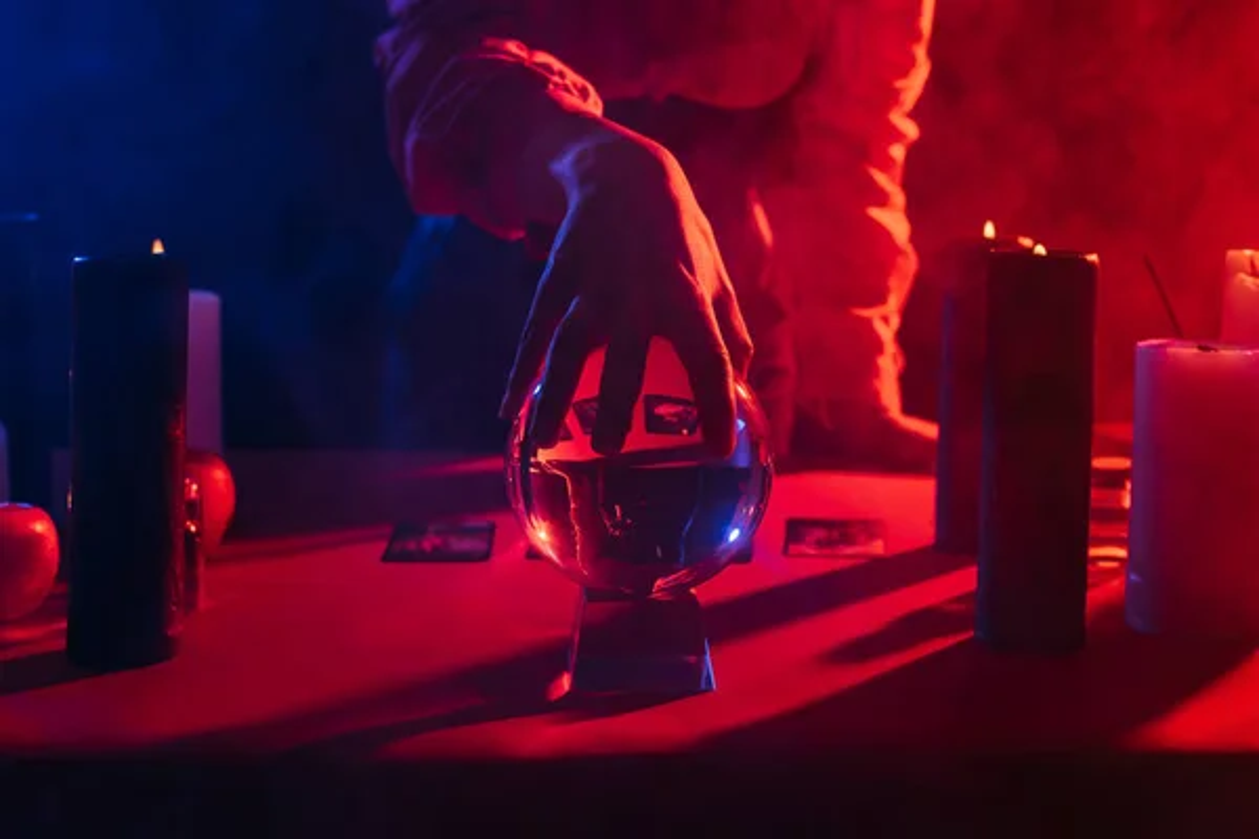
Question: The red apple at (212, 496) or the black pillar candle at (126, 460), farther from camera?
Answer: red apple

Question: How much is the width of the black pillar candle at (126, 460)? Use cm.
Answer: 5.4

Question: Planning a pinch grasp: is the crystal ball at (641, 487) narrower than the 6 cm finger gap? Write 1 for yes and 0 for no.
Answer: 0

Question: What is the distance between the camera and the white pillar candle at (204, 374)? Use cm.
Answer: 135.4

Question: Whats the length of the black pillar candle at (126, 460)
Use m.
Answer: 0.201

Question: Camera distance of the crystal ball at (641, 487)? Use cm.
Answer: 96.0

